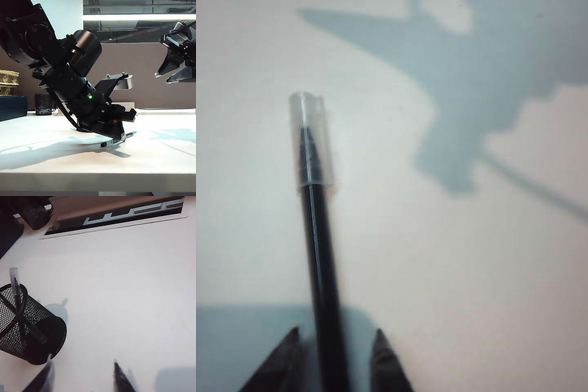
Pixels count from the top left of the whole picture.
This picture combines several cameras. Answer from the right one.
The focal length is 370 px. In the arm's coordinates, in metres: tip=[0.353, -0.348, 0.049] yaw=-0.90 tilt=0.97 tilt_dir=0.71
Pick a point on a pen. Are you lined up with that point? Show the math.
Pen: pixel (319, 254)
Going straight down, the gripper lands at: (340, 348)
Offset right in the picture ≈ -0.008 m
Offset up in the picture ≈ 0.025 m
Picture right, in the arm's axes = (cos(yaw), sin(yaw)) = (cos(-0.90), sin(-0.90)) = (0.622, -0.783)
Picture up, in the arm's axes = (-sin(yaw), cos(yaw)) = (0.783, 0.622)
Move = offset right × picture right + offset up × picture up = -0.008 × (0.622, -0.783) + 0.025 × (0.783, 0.622) = (0.015, 0.022) m
Goal = tip + move = (0.353, -0.348) + (0.015, 0.022) = (0.368, -0.326) m
Distance to move = √(0.015² + 0.022²) = 0.027 m
Lined up (within 0.02 m)? 0.027 ≥ 0.02, so no
